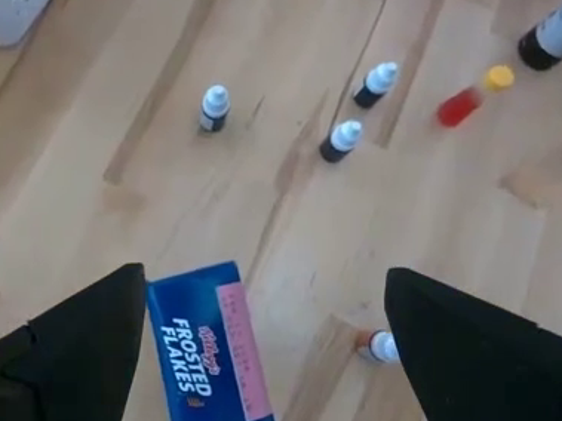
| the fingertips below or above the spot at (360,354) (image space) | above |
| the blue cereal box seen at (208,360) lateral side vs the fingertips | left |
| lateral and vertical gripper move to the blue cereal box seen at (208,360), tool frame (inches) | 0.6 to the left, 2.7 down |
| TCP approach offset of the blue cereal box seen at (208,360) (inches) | 2.4 |
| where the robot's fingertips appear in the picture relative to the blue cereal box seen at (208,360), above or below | above |
